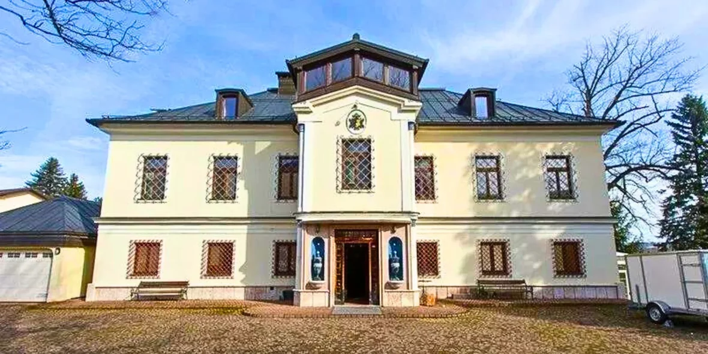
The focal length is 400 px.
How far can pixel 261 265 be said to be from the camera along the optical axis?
45.3ft

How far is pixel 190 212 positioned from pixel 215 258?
188 cm

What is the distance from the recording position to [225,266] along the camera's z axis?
13867 millimetres

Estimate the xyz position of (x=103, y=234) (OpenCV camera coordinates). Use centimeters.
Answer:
(-884, 202, 1394)

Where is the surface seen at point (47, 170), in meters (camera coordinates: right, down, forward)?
(-39.89, -0.82, 51.44)

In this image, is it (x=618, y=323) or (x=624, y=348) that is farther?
(x=618, y=323)

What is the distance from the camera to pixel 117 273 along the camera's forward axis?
13703 millimetres

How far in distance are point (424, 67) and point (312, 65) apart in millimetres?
3925

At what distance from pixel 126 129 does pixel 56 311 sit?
21.3 feet

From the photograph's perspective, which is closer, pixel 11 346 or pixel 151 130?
pixel 11 346

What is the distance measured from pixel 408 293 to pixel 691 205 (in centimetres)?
2227

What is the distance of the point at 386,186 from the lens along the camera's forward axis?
1269 cm

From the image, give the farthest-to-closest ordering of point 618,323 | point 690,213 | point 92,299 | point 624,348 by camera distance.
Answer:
point 690,213 → point 92,299 → point 618,323 → point 624,348

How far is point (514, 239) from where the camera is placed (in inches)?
552

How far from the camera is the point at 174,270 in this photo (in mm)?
13758

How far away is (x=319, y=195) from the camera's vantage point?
12703 mm

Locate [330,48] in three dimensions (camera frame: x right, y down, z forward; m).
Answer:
(-0.80, -4.33, 13.35)

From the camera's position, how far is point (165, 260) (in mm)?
13844

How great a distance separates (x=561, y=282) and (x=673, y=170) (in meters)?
9.53

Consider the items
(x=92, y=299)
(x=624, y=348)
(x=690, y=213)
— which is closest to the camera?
(x=624, y=348)

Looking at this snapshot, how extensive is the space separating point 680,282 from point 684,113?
24.2 m

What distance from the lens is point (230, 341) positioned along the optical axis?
25.8 ft

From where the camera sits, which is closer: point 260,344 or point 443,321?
point 260,344
